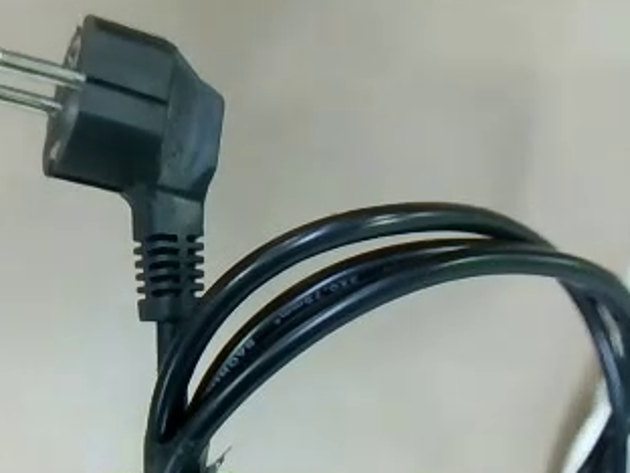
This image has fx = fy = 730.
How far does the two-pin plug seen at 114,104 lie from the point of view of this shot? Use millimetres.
121mm
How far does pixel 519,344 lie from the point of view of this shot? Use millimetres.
362mm
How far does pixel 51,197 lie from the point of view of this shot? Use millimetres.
298mm
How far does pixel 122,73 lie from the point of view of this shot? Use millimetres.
121mm
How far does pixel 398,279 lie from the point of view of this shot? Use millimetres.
145mm
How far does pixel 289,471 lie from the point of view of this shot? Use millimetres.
353mm
